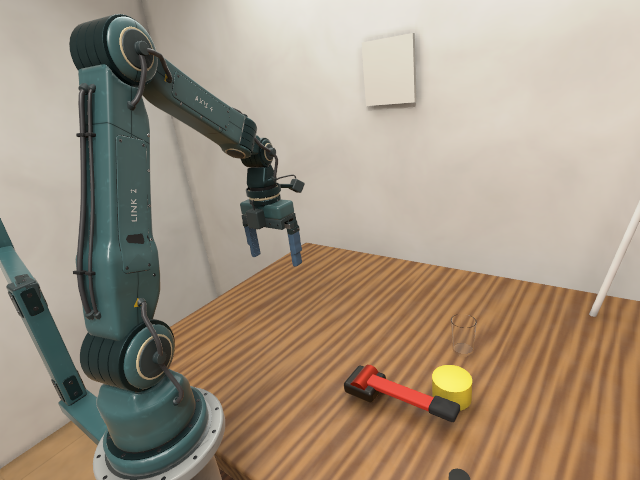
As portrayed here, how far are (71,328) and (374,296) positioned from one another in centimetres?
147.7

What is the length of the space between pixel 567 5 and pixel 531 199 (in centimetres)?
50.6

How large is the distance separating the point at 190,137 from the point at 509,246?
1608 millimetres

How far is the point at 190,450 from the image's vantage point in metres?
0.52

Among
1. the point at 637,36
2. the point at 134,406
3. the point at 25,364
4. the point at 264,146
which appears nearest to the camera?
the point at 134,406

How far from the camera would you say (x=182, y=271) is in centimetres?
224.0

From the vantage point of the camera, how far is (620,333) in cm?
90.7

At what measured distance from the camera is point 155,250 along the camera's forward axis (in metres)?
0.49

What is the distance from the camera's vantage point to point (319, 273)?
4.520ft

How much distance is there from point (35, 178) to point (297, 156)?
1.09 metres

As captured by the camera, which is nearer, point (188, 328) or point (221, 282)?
point (188, 328)

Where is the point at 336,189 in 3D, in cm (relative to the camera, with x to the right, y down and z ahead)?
(6.8, -20.8, 159.0)

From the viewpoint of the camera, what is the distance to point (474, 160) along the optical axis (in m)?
1.22

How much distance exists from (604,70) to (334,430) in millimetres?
1065

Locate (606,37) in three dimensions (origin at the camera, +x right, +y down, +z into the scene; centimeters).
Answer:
(69.4, -49.0, 93.5)

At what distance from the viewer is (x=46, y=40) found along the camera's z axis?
157.4cm

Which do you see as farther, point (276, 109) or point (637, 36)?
point (276, 109)

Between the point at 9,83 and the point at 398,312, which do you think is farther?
the point at 9,83

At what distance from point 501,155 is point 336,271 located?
648 millimetres

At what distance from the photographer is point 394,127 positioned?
4.396 feet

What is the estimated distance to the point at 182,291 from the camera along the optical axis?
2258mm

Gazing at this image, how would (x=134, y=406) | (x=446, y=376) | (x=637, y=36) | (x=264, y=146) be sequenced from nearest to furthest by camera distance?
1. (x=134, y=406)
2. (x=264, y=146)
3. (x=446, y=376)
4. (x=637, y=36)

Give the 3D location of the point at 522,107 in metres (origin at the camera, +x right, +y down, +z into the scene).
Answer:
(0.573, -0.375, 1.092)
